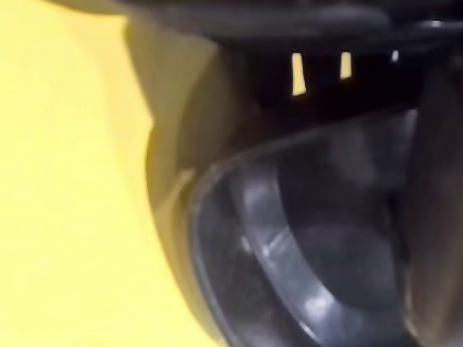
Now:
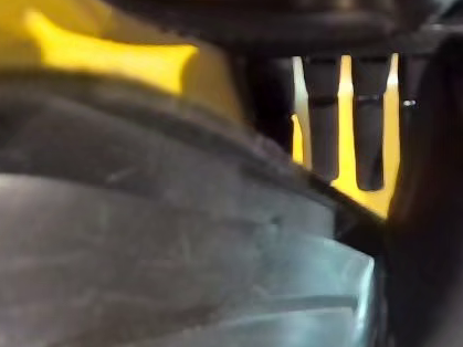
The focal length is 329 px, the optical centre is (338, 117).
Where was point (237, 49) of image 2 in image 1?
on the gripper
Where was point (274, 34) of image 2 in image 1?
on the gripper
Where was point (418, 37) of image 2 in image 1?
on the gripper
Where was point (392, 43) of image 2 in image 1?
on the gripper
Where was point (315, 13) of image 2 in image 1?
on the gripper
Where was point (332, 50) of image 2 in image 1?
on the gripper
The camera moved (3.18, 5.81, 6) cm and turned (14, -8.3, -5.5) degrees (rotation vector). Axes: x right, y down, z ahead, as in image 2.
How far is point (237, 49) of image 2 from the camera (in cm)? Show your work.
In image 1: it moves with the camera, so can't triangulate
Depth by eye ≈ 7.4 cm
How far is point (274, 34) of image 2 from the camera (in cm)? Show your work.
In image 1: it moves with the camera, so can't triangulate
Depth by eye ≈ 6.2 cm
